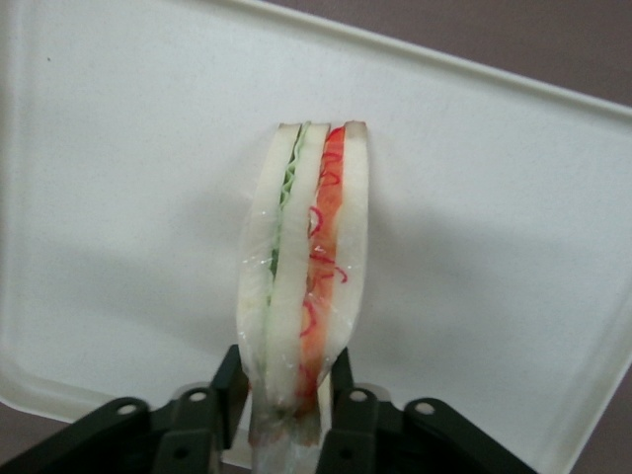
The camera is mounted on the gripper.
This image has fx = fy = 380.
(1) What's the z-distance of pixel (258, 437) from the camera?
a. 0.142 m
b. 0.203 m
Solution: a
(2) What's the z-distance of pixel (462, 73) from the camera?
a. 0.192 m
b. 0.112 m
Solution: a
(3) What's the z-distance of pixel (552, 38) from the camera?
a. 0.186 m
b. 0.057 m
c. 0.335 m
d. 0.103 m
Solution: a
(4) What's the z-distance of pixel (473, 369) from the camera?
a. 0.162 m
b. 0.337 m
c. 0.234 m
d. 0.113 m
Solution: c
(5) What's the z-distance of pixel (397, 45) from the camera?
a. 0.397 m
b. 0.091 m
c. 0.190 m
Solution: c
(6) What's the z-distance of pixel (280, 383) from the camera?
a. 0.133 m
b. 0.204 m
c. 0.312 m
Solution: a
